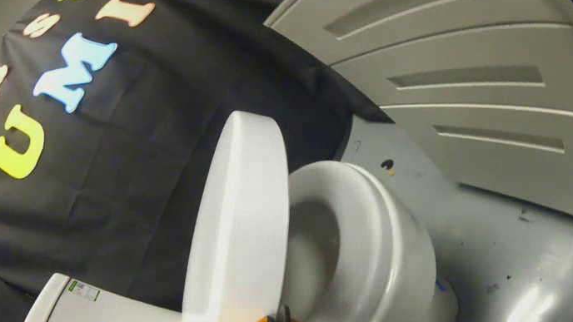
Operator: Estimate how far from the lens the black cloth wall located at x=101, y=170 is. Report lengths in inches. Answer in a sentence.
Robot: The range from the camera to the black cloth wall located at x=101, y=170 is 34.6 inches.
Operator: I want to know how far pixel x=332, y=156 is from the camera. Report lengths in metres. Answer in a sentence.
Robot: Pixel x=332, y=156 appears at a camera distance of 1.173 metres.
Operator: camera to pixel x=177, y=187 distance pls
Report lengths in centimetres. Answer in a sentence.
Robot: Measured from the camera, pixel x=177, y=187 is 96.9 centimetres away.
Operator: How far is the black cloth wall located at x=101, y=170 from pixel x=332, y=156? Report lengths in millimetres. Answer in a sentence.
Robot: The vector from the black cloth wall located at x=101, y=170 to pixel x=332, y=156 has a length of 955 millimetres.
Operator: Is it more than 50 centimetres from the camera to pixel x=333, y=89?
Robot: Yes
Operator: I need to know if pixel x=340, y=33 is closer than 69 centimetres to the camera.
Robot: Yes
